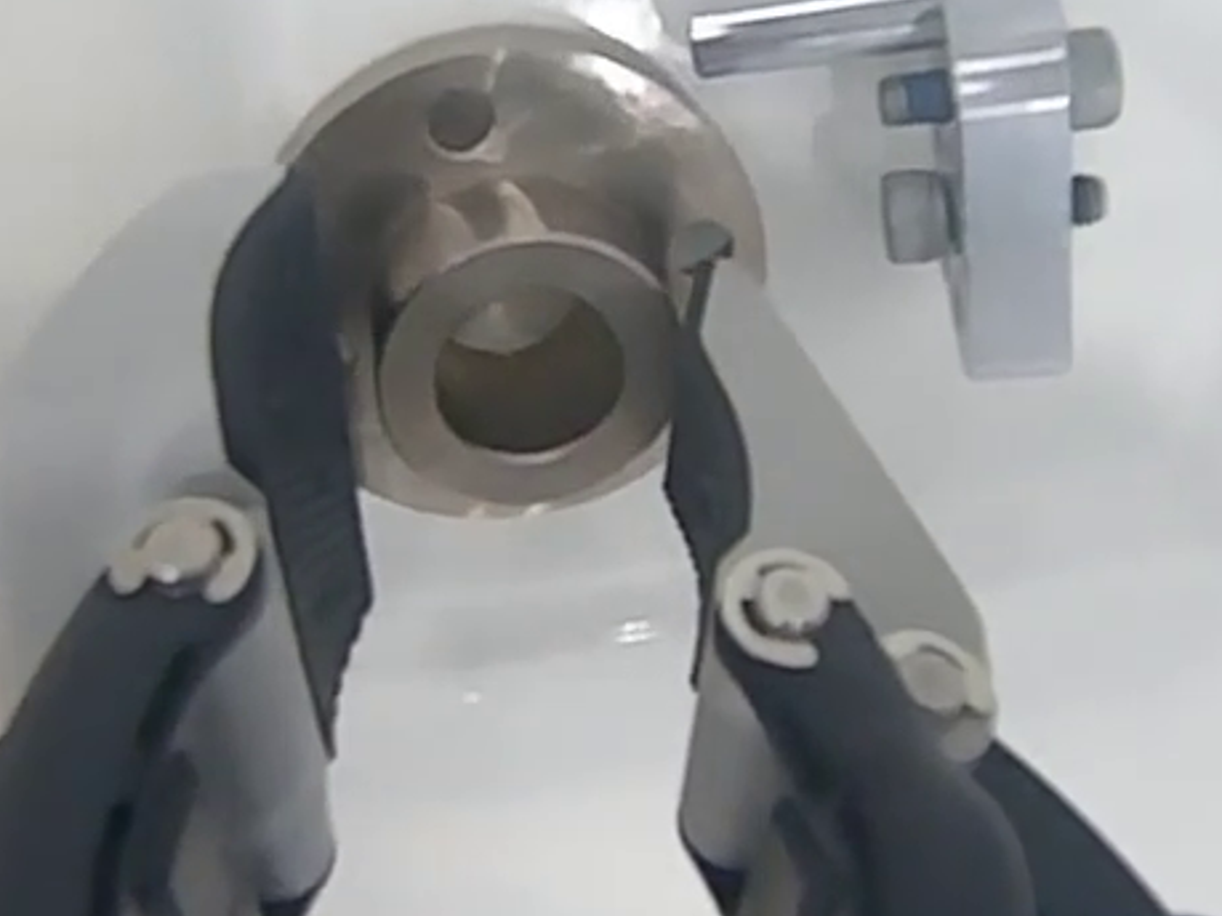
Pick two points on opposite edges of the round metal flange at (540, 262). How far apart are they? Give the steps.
True size ≈ 5.0 cm
Edge pixels: (486, 28), (594, 492)
Size in the image = sqrt((594 - 486)^2 + (492 - 28)^2) = 476 px
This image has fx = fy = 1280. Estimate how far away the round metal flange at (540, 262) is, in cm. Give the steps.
Depth = focal length * true size / size in the image = 1280 * 5.0 / 476 = 13.4 cm
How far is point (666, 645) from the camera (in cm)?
16.5
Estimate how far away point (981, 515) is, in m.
0.162
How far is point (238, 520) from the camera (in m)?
0.097
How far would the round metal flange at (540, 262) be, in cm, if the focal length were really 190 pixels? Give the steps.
Depth = focal length * true size / size in the image = 190 * 5.0 / 476 = 2.0 cm
